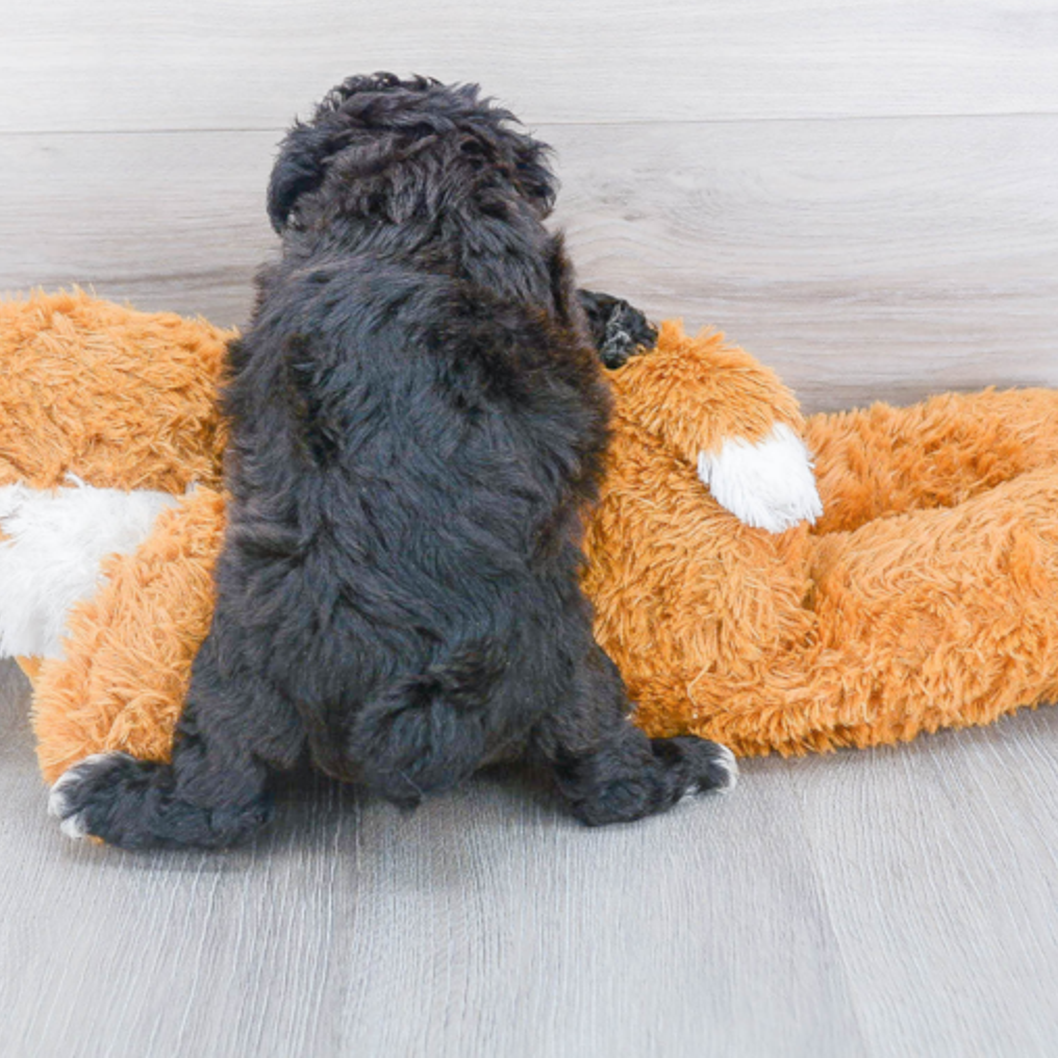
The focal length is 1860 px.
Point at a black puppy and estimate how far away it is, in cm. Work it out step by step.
Position in the image: (402, 492)
Edge pixels: (371, 786), (452, 92)
Apparent span = sqrt((452 - 371)^2 + (786 - 92)^2) = 699 px
Physical span ≈ 27.4 cm
Depth = focal length * physical span / apparent span = 1860 * 27.4 / 699 = 72.9 cm
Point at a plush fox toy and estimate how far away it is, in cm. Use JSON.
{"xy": [686, 534], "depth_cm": 79.3}
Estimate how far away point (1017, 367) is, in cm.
96.2
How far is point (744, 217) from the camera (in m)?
0.936
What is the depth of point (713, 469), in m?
0.782
